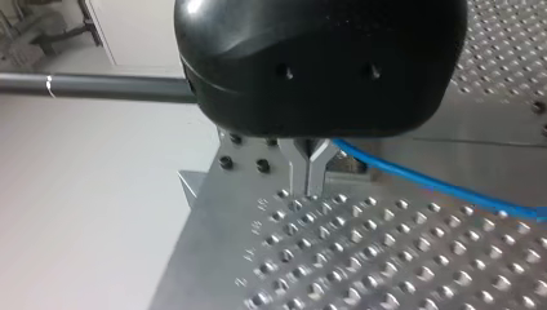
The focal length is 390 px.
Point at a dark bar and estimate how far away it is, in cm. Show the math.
Position in the image: (97, 85)
Edges: (97, 97), (98, 75)
Apparent span = √((98 − 97)² + (97 − 75)²) = 22 px
Actual span ≈ 2.6 cm
Distance = focal length × actual span / apparent span = 390 × 2.6 / 22 = 46.1 cm
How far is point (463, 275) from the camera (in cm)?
22.1
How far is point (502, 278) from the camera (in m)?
0.218
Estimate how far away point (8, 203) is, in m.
1.257
